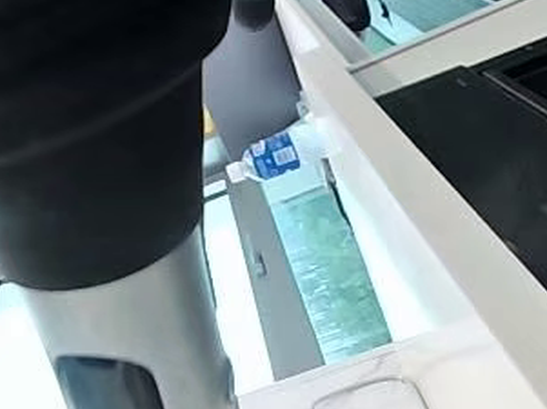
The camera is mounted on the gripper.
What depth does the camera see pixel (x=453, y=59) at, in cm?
77.2 cm.
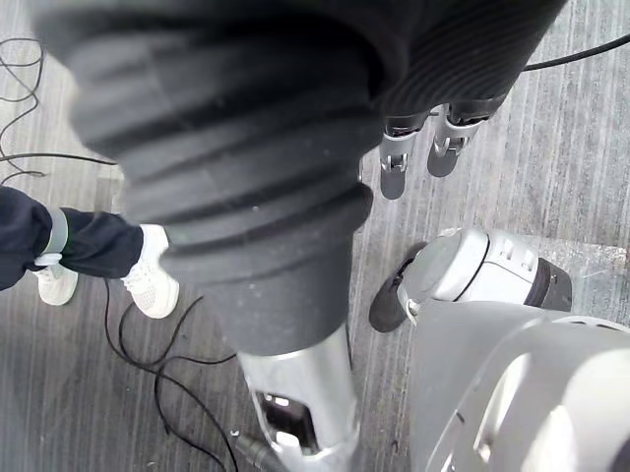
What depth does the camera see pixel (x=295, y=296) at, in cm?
6.4 cm.
